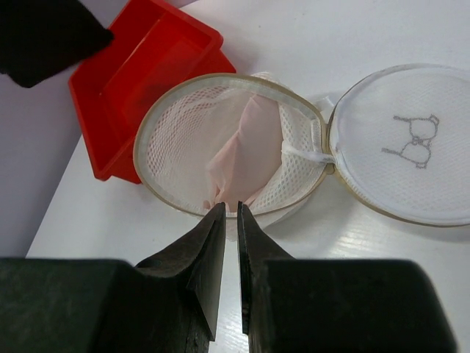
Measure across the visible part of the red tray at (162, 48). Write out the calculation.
True size ≈ 28.8 cm
Opposite edges: (87, 147), (196, 20)
Apparent size = sqrt((196 - 87)^2 + (147 - 20)^2) = 167 px
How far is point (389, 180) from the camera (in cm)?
25.5
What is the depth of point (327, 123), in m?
0.289
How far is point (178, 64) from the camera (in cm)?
59.5
